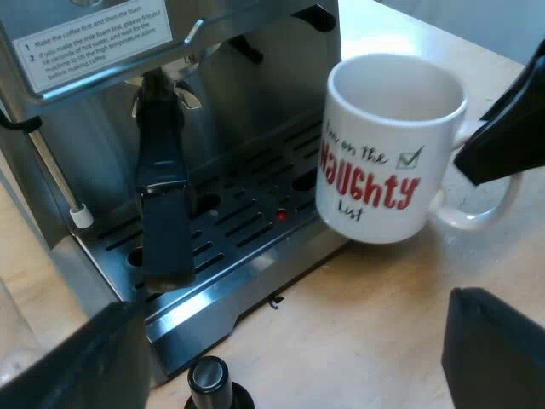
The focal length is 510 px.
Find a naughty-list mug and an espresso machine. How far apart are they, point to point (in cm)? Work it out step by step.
Naughty-list mug: pixel (375, 163), depth ≈ 29.2 cm
Espresso machine: pixel (256, 103), depth ≈ 46.0 cm
Gap in the image plane ≈ 10.3 cm
Depth gap = 46.0 − 29.2 = 16.8 cm
Total distance = √(gap in the image plane² + depth gap²) = √(10.3² + 16.8²) = 19.7 cm
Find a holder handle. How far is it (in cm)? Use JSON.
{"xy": [163, 204], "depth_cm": 23.1}
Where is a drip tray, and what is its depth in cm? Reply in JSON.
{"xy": [230, 223], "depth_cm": 41.0}
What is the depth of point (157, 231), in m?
0.221
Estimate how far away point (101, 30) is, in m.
0.224
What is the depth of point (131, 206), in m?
0.421
